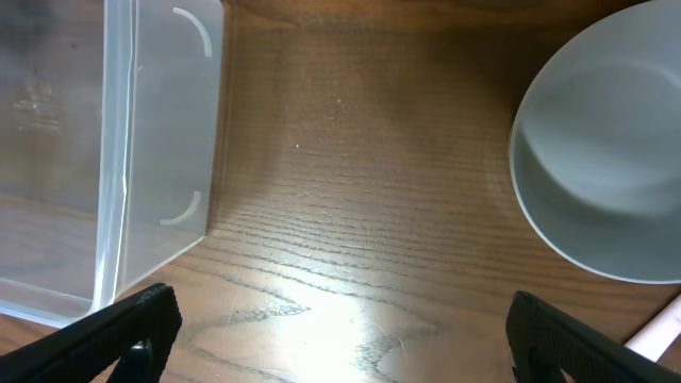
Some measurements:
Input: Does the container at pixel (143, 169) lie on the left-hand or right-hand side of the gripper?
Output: left
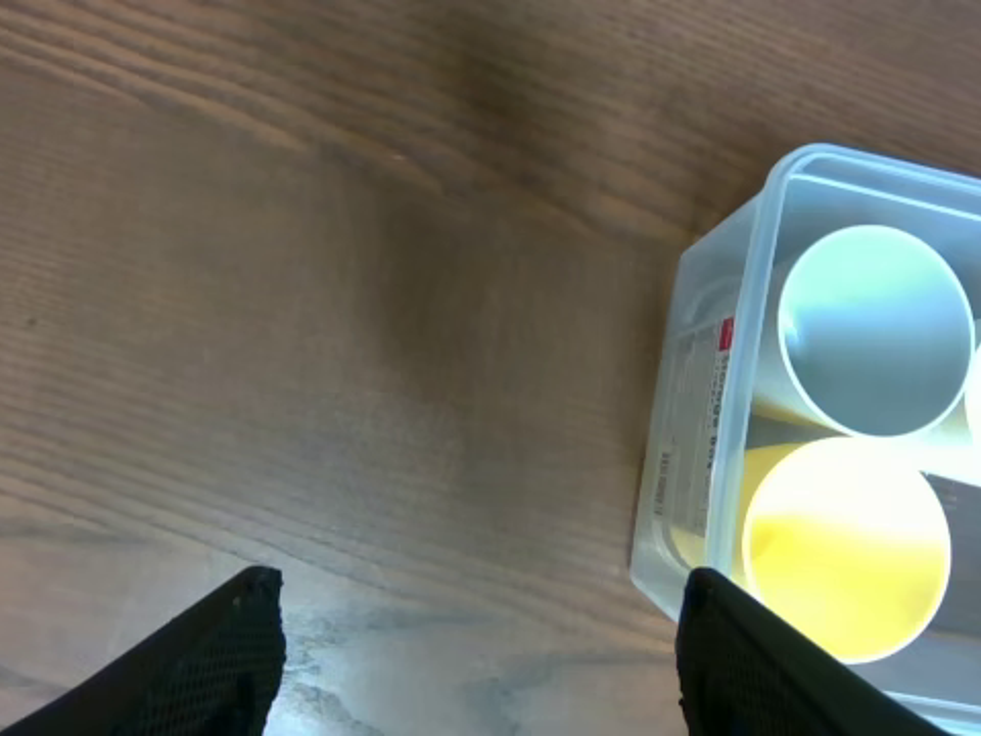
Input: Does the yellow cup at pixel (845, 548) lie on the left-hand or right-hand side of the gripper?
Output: right
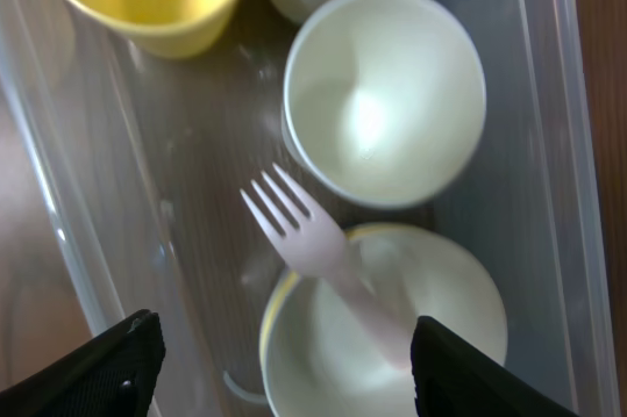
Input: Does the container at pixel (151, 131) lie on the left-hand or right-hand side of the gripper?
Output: left
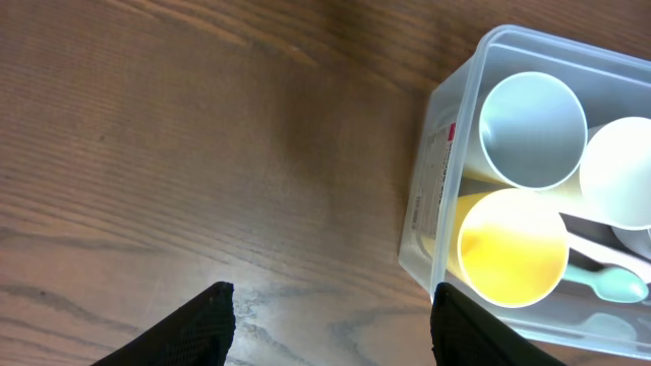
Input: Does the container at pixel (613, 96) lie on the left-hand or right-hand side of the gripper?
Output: right
